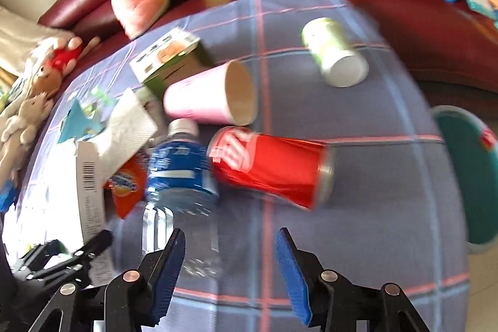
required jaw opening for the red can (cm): 4.3
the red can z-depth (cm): 16.0
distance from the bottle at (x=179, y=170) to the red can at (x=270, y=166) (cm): 7.5
